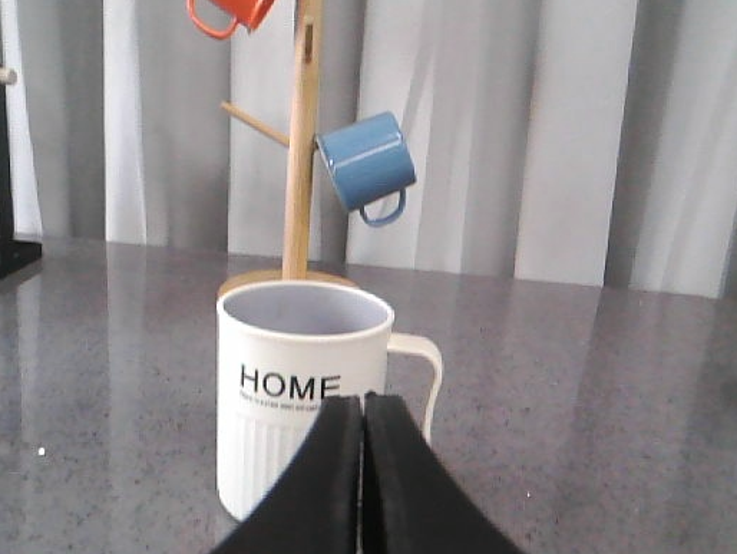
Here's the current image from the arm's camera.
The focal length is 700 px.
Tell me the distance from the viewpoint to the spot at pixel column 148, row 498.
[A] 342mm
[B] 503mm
A
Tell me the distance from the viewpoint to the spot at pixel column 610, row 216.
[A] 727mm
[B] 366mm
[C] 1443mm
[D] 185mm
A
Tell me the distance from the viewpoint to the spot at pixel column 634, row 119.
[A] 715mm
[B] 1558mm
A
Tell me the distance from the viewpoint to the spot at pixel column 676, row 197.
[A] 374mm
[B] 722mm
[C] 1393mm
B
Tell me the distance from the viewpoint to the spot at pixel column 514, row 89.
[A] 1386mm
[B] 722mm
B
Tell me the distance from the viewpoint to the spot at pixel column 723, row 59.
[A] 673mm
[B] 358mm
A
